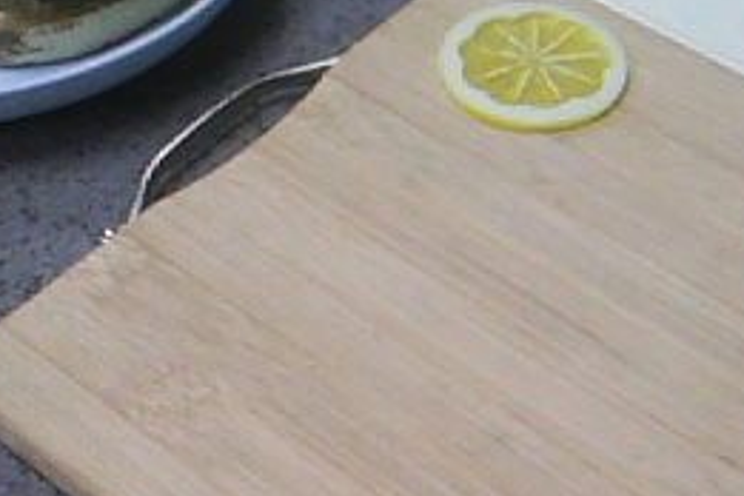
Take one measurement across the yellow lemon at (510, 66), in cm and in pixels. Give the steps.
Physical size ≈ 5.8 cm
Edge pixels: (440, 66), (628, 66)
Apparent size = 628 − 440 = 188 px
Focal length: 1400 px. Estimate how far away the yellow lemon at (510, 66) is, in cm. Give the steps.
Distance from the camera = focal length × physical size ÷ apparent size = 1400 × 5.8 ÷ 188 = 43.2 cm
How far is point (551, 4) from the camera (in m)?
0.46
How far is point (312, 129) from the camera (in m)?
0.42
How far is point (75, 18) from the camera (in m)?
0.44
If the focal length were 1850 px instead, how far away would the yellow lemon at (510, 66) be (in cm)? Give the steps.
Distance from the camera = focal length × physical size ÷ apparent size = 1850 × 5.8 ÷ 188 = 57.1 cm
